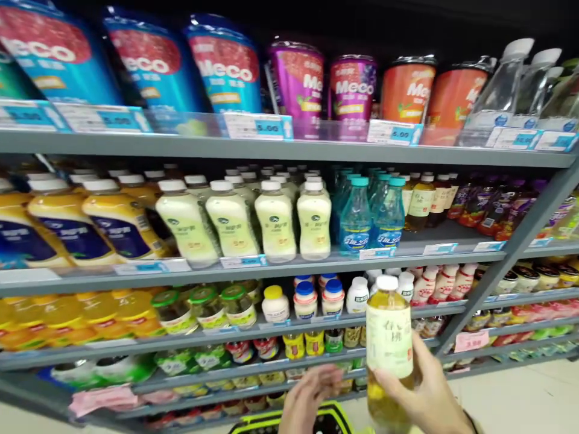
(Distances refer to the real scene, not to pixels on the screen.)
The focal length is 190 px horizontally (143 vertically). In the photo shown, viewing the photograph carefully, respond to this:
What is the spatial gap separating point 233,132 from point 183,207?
0.18 meters

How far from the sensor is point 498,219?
15.39 inches

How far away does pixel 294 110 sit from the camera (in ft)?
0.94

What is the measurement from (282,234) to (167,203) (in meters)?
0.19

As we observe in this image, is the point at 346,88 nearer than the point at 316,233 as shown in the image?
Yes

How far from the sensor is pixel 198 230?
39.6cm

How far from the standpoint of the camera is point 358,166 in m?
0.54

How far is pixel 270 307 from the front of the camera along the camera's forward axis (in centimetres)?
53.3

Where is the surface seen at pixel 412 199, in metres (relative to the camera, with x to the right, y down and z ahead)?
(0.318, -0.062, 0.435)

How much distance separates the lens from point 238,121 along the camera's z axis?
268mm

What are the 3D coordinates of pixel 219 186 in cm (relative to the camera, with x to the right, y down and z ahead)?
(-10.6, -6.7, 36.0)

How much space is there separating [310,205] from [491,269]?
550 mm

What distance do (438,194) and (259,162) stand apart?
54.8 cm

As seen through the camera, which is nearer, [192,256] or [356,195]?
[356,195]

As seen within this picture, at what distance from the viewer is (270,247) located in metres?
0.40

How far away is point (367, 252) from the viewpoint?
0.38 meters

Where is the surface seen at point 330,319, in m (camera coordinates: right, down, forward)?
(0.116, 0.377, 0.526)

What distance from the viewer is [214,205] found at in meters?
0.35

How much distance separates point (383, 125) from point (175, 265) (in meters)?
0.47

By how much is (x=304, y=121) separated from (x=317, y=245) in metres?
0.28
